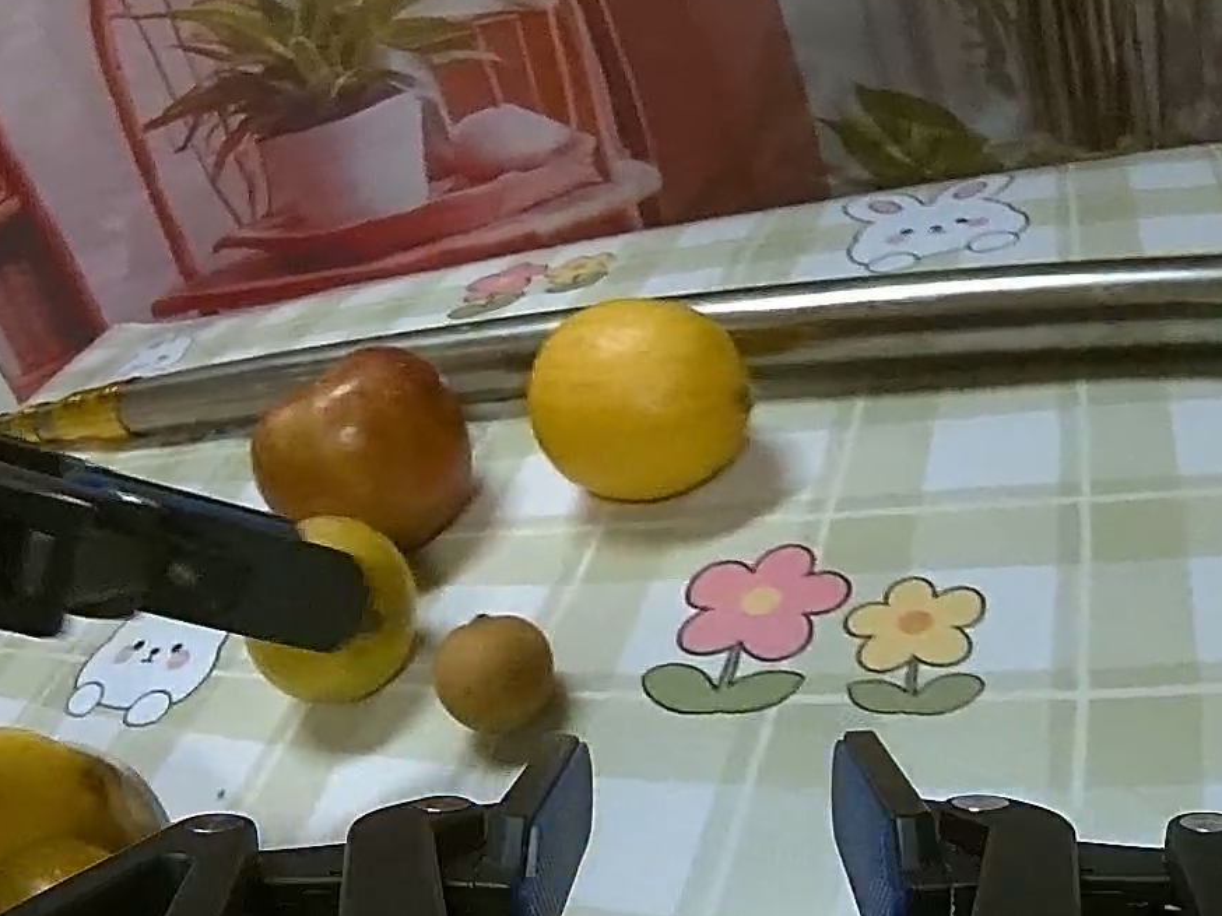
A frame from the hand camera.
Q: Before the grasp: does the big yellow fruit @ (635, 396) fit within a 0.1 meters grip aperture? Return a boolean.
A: True
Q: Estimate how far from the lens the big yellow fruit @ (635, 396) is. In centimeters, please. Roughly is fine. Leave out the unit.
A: 27
